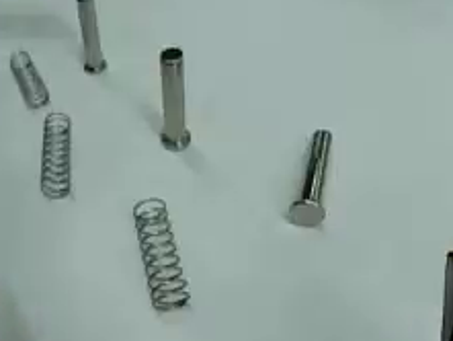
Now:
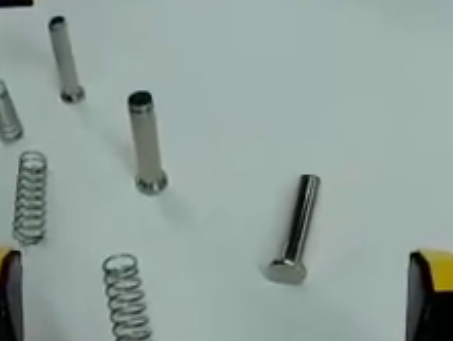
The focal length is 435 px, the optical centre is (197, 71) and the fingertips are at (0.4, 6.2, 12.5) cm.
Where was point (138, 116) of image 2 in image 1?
[169, 69]
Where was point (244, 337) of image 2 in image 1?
[269, 276]
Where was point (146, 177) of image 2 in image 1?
[171, 134]
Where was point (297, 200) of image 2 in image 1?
[312, 153]
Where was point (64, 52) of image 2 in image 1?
[90, 24]
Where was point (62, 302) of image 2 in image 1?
[89, 250]
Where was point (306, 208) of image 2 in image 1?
[321, 159]
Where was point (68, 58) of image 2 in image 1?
[93, 30]
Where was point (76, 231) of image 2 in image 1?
[102, 183]
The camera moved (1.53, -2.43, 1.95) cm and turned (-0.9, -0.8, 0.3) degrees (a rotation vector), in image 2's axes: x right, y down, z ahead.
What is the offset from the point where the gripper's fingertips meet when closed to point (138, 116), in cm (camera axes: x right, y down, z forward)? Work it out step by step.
Match in image 1: (169, 69)
Lens distortion: small
Corrected for the turn = (169, 69) rotated by (0.9, 0.8, -0.3) degrees = (175, 62)
Disparity in y = 62 - 116 = -54 px
Pixels from centre = 62 - 71 = -9 px
Depth = (focal length * move down - pixels from centre * move ahead) / disparity = (435 * (-2.43) - (-9) * 1.95) / (-54) = (-1057.05 - (-17.55)) / (-54) = -1039.5 / (-54) = 19.2 cm
Right of the camera = (x - centre x) * depth / focal length = (138 - 197) * 19.2 / 435 = -2.6 cm
Down from the camera = (y - centre y) * depth / focal length = (116 - 71) * 19.2 / 435 = 2.0 cm
Offset = (right, down, depth) - fingertips = (-2.6, 2.0, 19.2) - (0.4, 6.2, 12.5) = (-3.0, -4.2, 6.7) cm
If I closed now, would that point be between the fingertips? no
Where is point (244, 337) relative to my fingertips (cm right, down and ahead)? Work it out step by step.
Match in image 1: (269, 276)
Lens distortion: too large to triangulate
Estimated depth: about 15.5 cm
Right of the camera: about 2.0 cm
Down from the camera: about 11.0 cm
Offset = (right, down, depth) - fingertips = (2.0, 11.0, 15.5) - (0.4, 6.2, 12.5) = (1.6, 4.8, 3.0) cm
If I closed now, would that point be between the fingertips? no
